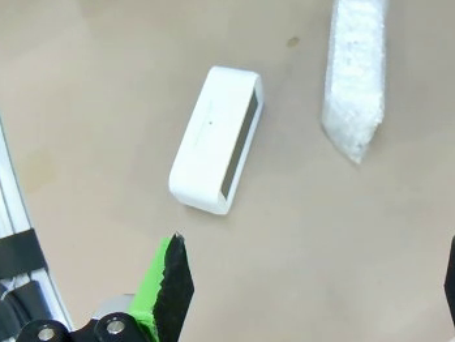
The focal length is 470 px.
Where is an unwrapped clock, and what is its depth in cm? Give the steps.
Location: (215, 136)
Edges: (194, 208), (238, 69)
Apparent size = sqrt((238 - 194)^2 + (208 - 69)^2) = 146 px
Actual size: about 13.8 cm
Distance from the camera = focal length * actual size / apparent size = 470 * 13.8 / 146 = 44.4 cm
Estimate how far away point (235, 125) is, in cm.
42.9
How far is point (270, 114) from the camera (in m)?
0.512
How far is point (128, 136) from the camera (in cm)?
50.0
